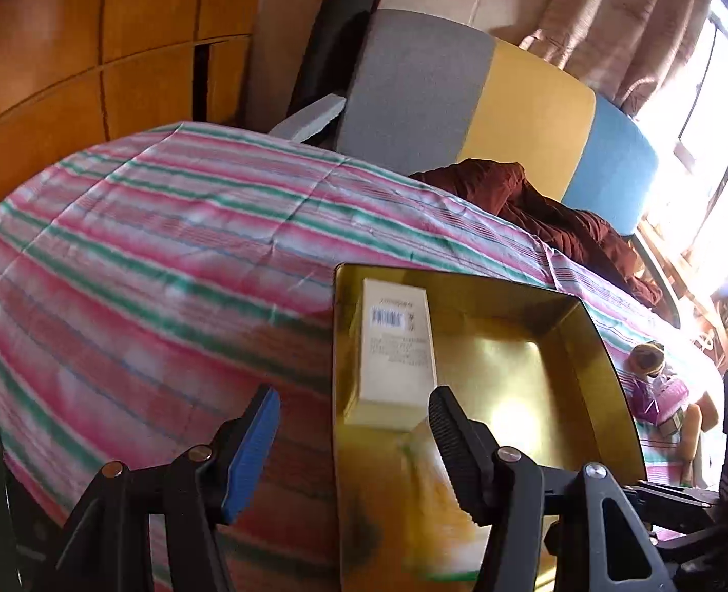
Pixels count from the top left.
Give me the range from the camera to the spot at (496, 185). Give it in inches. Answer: 21.3 in
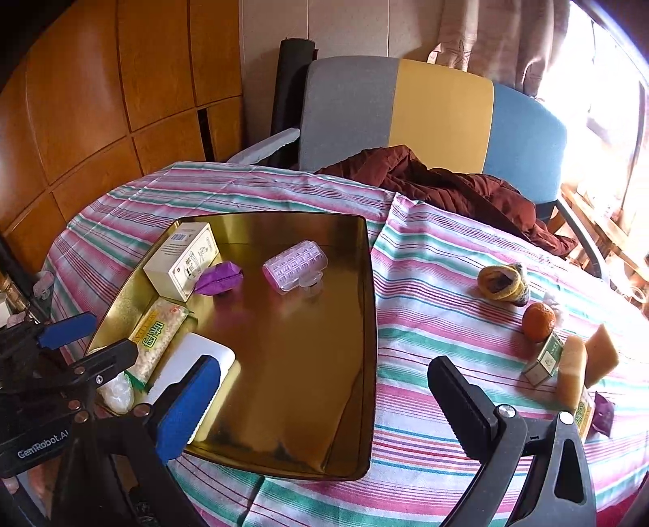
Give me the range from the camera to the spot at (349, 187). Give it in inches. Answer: 18.2 in
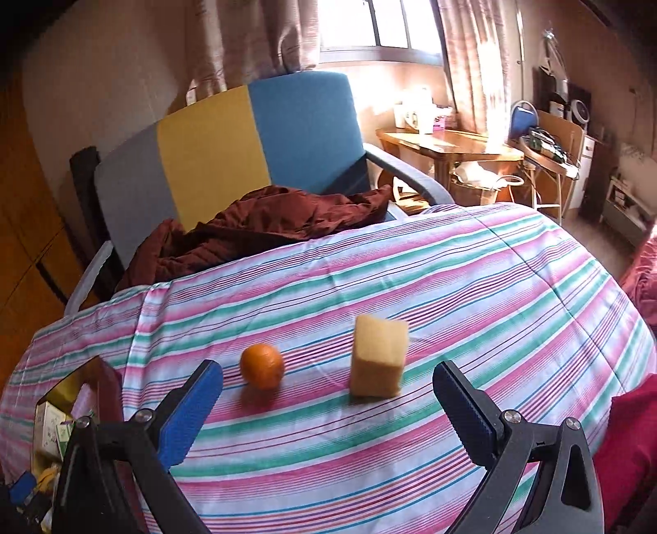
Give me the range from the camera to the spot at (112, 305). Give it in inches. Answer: 16.2 in
